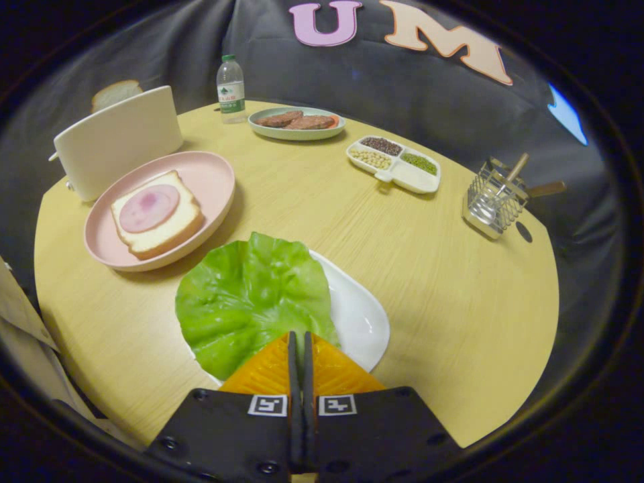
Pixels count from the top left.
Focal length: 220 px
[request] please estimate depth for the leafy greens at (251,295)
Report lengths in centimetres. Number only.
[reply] 15.2
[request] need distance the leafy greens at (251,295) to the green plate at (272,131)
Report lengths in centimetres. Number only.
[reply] 33.5
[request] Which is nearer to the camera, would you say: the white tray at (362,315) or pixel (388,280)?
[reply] white tray at (362,315)
